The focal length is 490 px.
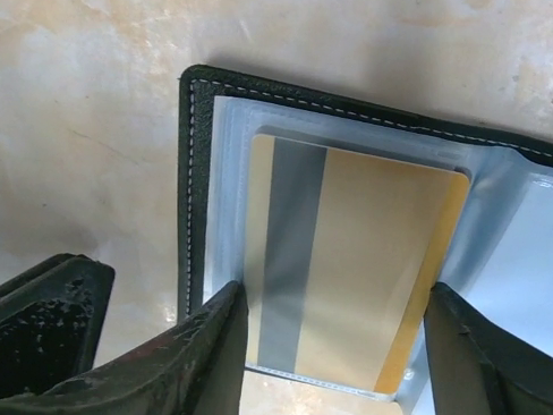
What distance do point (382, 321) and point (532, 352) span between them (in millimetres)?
58

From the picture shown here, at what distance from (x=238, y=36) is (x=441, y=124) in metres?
0.05

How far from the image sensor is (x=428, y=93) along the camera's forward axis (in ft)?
0.39

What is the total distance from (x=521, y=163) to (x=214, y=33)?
0.08 meters

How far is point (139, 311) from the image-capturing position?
17.4 cm

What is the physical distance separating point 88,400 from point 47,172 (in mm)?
102

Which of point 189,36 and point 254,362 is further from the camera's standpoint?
point 254,362

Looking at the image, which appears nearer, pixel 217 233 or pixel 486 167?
pixel 486 167

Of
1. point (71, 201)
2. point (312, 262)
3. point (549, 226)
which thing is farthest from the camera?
point (71, 201)

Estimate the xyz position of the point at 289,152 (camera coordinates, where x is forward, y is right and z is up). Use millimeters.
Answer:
(120, 4, 13)

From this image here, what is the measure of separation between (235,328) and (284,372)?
1.84 inches

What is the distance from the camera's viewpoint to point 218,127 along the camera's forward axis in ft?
0.41

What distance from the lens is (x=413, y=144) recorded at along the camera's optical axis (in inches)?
4.52

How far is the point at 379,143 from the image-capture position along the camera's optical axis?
4.56 inches

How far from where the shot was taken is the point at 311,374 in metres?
0.16

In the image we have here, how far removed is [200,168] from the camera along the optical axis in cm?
13.5

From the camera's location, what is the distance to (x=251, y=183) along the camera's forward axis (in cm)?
12.8

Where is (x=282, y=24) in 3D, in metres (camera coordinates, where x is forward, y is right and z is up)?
(0.119, 0.002, 0.043)

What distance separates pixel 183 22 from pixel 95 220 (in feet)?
0.22

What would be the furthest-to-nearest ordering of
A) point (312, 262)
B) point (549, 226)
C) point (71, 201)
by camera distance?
point (71, 201) > point (312, 262) > point (549, 226)

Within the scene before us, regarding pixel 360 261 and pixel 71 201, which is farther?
pixel 71 201

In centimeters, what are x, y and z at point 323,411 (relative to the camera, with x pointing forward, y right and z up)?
(18.2, 1.8, -7.7)

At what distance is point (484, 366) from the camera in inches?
3.11
